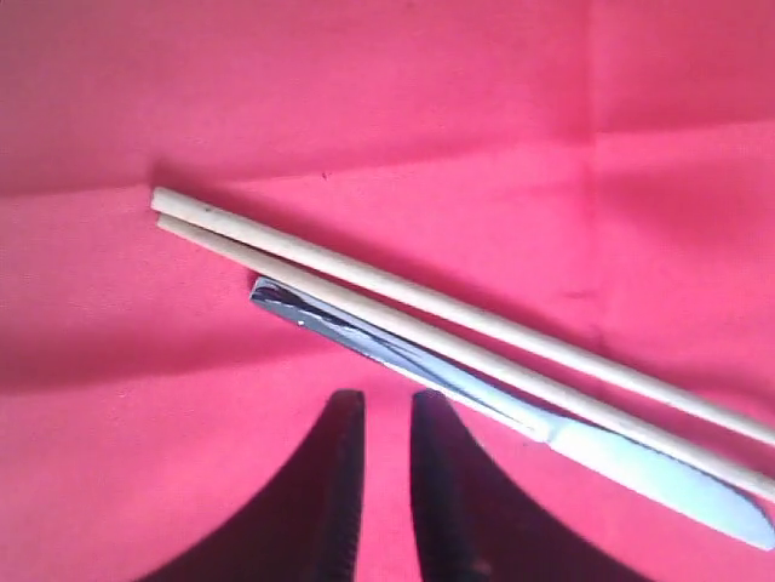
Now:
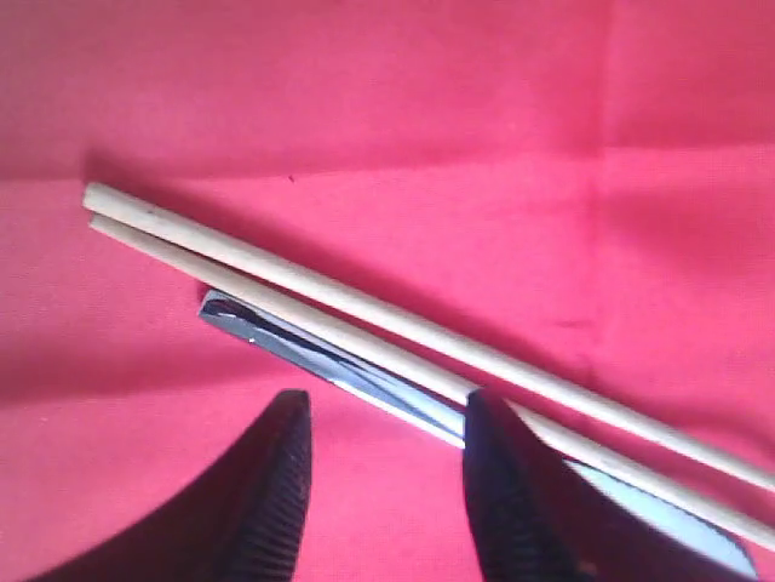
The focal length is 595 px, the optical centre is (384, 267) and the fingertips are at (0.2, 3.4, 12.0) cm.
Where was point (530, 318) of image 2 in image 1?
[541, 291]
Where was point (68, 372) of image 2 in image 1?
[140, 354]
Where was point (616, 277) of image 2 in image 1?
[617, 251]
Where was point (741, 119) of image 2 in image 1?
[721, 103]
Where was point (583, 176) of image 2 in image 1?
[578, 161]
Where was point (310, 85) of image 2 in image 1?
[334, 94]
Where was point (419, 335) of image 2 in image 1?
[442, 310]
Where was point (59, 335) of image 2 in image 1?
[133, 321]
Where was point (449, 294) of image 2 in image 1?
[467, 272]
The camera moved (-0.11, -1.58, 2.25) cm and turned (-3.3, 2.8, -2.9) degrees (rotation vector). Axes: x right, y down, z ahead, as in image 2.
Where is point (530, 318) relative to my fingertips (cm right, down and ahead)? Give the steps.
Match in image 1: (541, 291)
Lens distortion: small
With the camera's turn undone = (541, 291) rotated by (3.3, -2.8, 2.9) degrees = (510, 264)
Parallax in y = 264 − 318 = -54 px
Pixels from centre = 264 − 267 = -3 px
Depth = (focal length × move down − pixels from centre × move ahead) ÷ parallax = (595 × (-1.58) − (-3) × 2.25) ÷ (-54) = (-940.1 − (-6.75)) ÷ (-54) = -933.35 ÷ (-54) = 17.3 cm
Right of the camera = (x − centre x) × depth ÷ focal length = (530 − 384) × 17.3 ÷ 595 = 4.2 cm
Down from the camera = (y − centre y) × depth ÷ focal length = (318 − 267) × 17.3 ÷ 595 = 1.5 cm
Offset = (right, down, depth) − fingertips = (4.2, 1.5, 17.3) − (0.2, 3.4, 12.0) = (4.0, -1.9, 5.3) cm
Between the fingers? no
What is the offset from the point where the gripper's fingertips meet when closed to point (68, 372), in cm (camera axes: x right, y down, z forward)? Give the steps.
Match in image 1: (140, 354)
Lens distortion: small
With the camera's turn undone = (140, 354) rotated by (3.3, -2.8, 2.9) degrees = (104, 307)
Parallax in y = 307 − 372 = -65 px
Pixels from centre = 307 − 267 = 40 px
Depth = (focal length × move down − pixels from centre × move ahead) ÷ parallax = (595 × (-1.58) − 40 × 2.25) ÷ (-65) = (-940.1 − 90) ÷ (-65) = -1030.1 ÷ (-65) = 15.8 cm
Right of the camera = (x − centre x) × depth ÷ focal length = (68 − 384) × 15.8 ÷ 595 = -8.4 cm
Down from the camera = (y − centre y) × depth ÷ focal length = (372 − 267) × 15.8 ÷ 595 = 2.8 cm
Offset = (right, down, depth) − fingertips = (-8.4, 2.8, 15.8) − (0.2, 3.4, 12.0) = (-8.6, -0.6, 3.8) cm
Between the fingers? no
